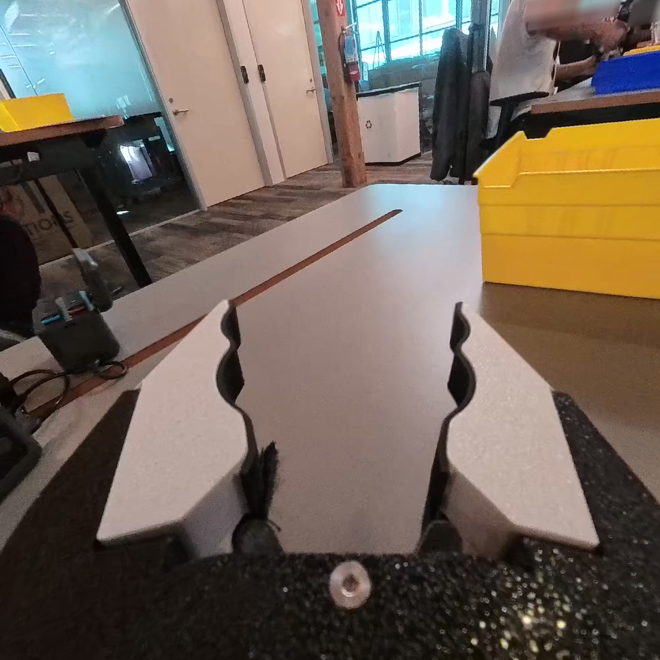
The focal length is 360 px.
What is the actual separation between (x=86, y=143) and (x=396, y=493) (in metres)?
1.759

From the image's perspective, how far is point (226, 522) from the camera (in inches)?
2.72

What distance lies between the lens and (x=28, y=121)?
54.81 inches

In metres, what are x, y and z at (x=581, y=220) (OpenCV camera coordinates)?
(0.195, -0.084, 0.268)

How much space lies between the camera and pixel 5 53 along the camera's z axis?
8.850 feet

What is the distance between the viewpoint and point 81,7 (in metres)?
2.941

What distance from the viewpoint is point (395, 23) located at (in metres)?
4.933

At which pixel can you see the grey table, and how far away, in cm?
(357, 372), 27.0 cm

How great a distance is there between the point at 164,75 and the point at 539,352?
4293mm

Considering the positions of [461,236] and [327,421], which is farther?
[461,236]

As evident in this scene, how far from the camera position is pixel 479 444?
73 mm

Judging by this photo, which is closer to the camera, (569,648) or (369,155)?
(569,648)

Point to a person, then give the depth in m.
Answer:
(533, 49), 1.557 m

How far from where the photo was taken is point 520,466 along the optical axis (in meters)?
0.068

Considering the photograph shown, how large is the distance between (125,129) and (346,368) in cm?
407.7

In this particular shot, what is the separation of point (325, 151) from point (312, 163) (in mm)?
328

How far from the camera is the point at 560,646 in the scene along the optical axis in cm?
4.2

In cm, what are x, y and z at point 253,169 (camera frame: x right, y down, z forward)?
(-89.1, -190.6, 434.9)

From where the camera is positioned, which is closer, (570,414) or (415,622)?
(415,622)
